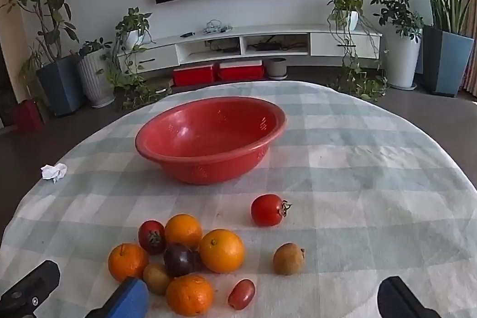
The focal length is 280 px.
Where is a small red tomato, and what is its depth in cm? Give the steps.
Position in the image: (269, 208)
Endpoints: (253, 201), (282, 219)
Apparent size = √((282 - 253)² + (219 - 201)²) = 34 px
True size ≈ 3.3 cm
Depth = focal length · true size / apparent size = 280 · 3.3 / 34 = 27.2 cm
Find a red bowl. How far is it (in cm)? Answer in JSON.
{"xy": [209, 140], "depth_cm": 41.8}
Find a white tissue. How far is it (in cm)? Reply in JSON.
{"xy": [49, 171], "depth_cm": 36.4}
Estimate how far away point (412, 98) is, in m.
1.76
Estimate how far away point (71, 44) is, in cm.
184.0
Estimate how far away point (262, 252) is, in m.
0.26
